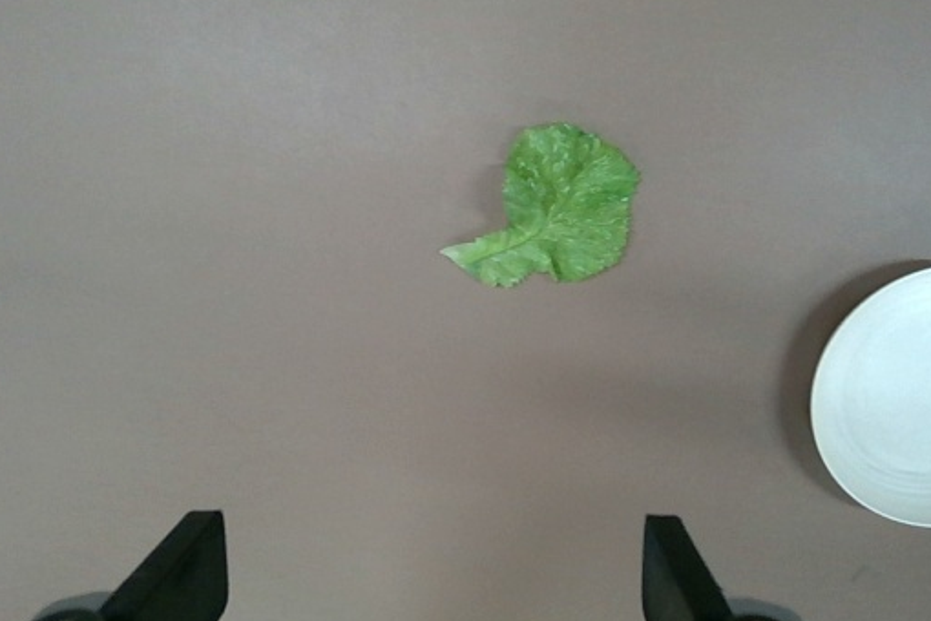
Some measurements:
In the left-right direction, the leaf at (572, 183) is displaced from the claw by 3 inches right.
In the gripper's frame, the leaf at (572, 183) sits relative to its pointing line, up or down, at 4 inches up.
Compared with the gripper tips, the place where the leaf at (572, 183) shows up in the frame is higher.
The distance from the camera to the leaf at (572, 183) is 23 inches.
